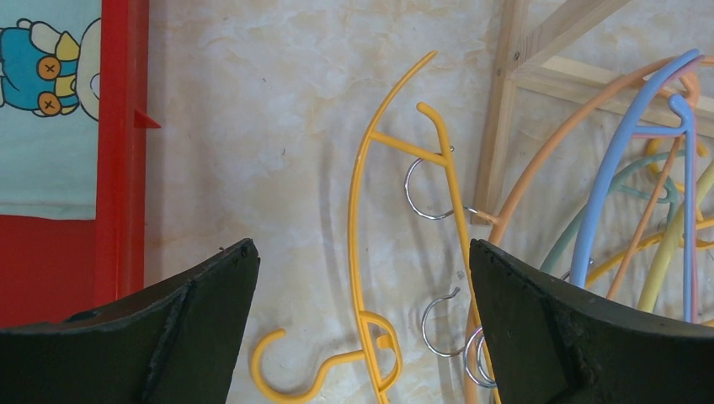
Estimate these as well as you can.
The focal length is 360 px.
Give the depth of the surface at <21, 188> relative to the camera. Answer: Estimated at 23.9 centimetres.
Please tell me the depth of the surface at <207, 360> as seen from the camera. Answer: Around 10.2 centimetres.
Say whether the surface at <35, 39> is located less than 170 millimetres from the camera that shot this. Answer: No
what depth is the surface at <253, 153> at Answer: It's roughly 28.8 centimetres from the lens.
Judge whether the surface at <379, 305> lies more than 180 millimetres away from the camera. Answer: Yes
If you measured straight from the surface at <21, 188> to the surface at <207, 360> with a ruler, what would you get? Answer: It comes to 23.5 centimetres.
